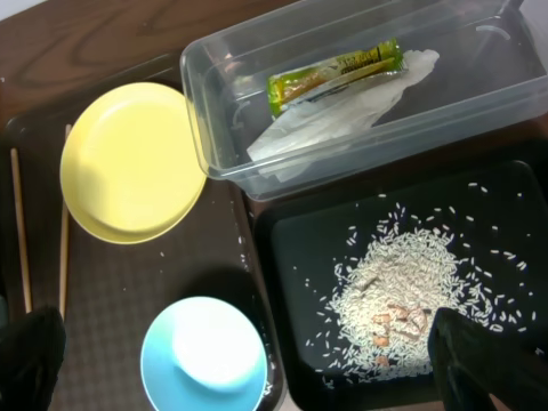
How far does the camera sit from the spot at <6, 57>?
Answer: 48.2 cm
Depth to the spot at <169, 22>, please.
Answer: 44.5 cm
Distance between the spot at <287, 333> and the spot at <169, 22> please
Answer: 38.7 cm
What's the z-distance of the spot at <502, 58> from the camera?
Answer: 37.3 cm
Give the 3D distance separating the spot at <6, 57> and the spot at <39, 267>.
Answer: 30.3 cm
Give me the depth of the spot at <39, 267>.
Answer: 41.9 cm
